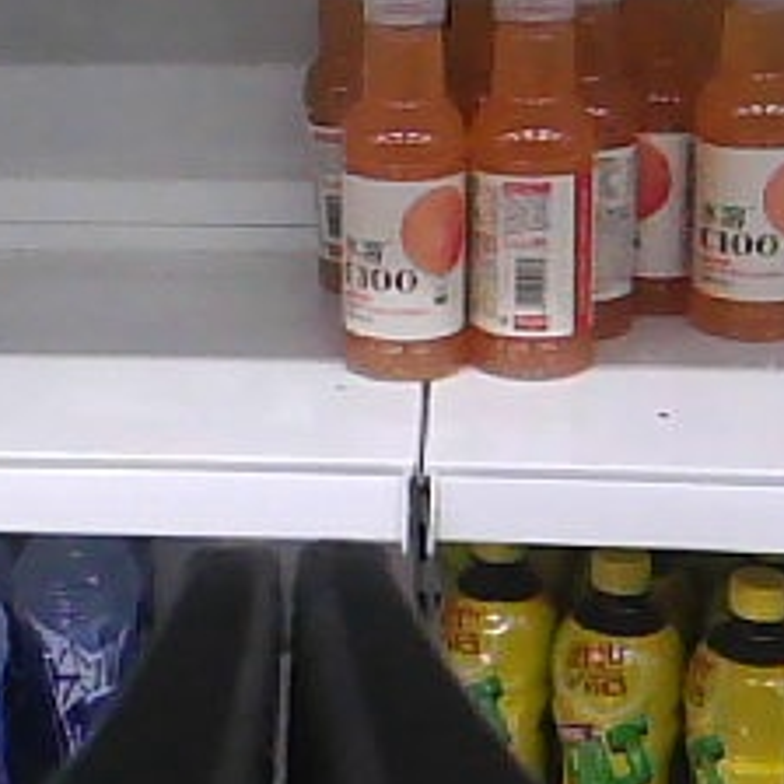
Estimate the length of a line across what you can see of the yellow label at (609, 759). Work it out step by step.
Physical size ~ 5.3 cm
Endpoints: (565, 759), (670, 759)
Apparent size = 670 - 565 = 105 px
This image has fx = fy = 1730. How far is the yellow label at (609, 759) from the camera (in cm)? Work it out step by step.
Depth = focal length * physical size / apparent size = 1730 * 5.3 / 105 = 87.3 cm
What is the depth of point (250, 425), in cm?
81.4
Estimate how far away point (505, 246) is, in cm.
84.6
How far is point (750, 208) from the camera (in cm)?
89.3
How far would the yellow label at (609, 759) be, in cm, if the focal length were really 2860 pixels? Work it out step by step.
Depth = focal length * physical size / apparent size = 2860 * 5.3 / 105 = 144.4 cm
